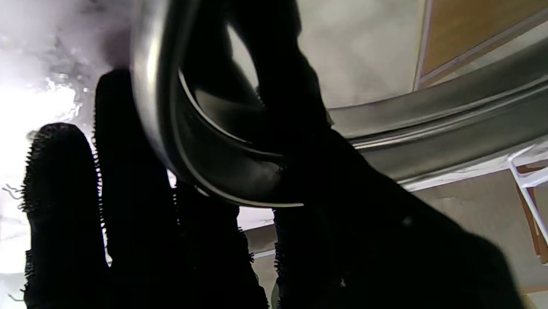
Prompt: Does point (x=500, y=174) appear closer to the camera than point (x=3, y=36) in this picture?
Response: No

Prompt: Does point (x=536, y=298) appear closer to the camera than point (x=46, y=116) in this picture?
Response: No

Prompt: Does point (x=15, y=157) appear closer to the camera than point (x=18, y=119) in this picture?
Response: No

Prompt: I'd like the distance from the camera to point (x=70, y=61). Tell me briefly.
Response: Looks like 8.4 centimetres.

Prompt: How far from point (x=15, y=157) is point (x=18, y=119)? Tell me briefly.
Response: About 3.4 centimetres.

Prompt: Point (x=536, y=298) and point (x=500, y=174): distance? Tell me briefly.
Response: Approximately 22.0 centimetres.

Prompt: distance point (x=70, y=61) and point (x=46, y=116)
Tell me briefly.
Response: ~3.3 centimetres

